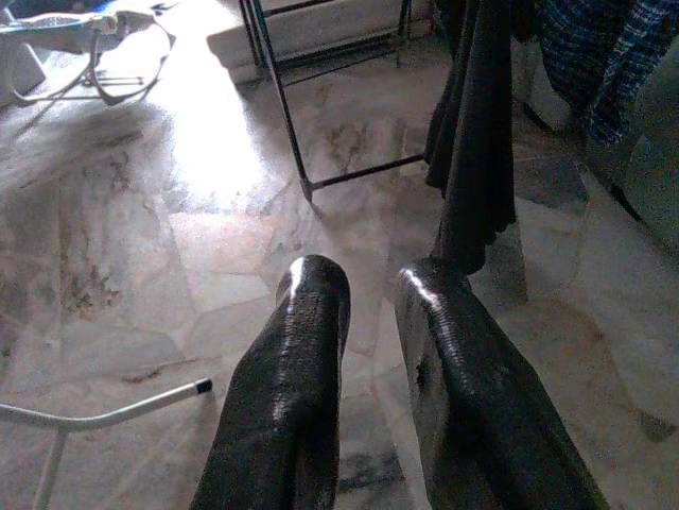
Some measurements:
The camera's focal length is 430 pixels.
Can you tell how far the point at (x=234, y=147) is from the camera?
1.444 m
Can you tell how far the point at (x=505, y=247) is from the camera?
1.011 m
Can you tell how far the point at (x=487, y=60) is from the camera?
0.524 m
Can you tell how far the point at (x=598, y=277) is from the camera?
0.925 m
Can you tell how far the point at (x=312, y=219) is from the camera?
1.160 m
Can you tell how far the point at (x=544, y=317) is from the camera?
0.884 m
